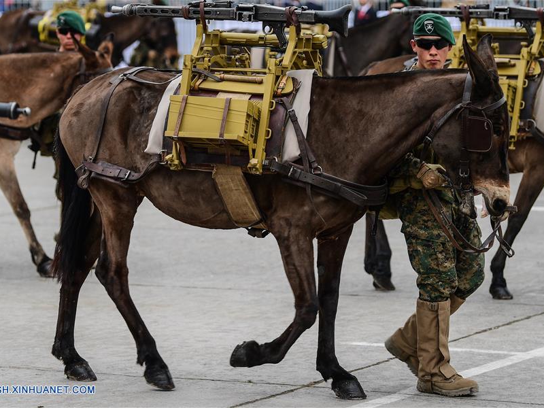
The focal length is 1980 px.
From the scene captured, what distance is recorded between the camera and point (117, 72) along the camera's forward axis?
11.9 meters

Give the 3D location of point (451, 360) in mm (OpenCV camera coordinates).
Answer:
(1092, 948, 12057)

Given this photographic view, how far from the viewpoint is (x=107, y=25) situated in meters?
31.0

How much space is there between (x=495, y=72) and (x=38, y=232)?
39.3 feet

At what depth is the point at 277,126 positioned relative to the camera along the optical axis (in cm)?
1029

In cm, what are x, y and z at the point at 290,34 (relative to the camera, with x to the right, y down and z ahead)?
(10, -90, 1055)

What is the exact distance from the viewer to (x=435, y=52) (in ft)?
37.2

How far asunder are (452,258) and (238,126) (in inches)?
54.1

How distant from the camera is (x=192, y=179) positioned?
10.8 meters

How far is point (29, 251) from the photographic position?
1891cm

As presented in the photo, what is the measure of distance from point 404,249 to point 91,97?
832cm

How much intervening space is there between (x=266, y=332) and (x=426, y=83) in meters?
3.89

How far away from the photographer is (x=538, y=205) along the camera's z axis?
25.0m

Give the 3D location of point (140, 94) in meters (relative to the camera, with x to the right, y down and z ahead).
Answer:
(-0.75, -0.62, 11.32)

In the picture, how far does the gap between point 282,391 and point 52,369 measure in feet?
5.50

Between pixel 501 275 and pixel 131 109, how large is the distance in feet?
17.3

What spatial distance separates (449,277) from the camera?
410 inches

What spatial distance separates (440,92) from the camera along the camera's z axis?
32.8 ft
